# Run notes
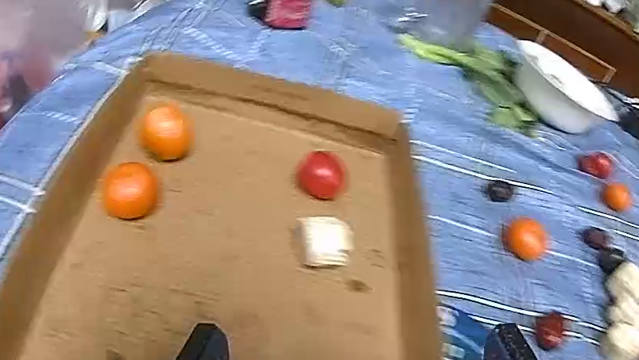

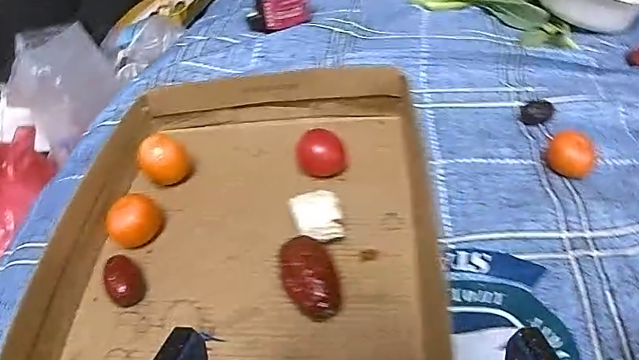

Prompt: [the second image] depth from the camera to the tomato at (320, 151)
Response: 0.296 meters

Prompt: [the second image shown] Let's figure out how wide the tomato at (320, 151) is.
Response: 0.032 meters

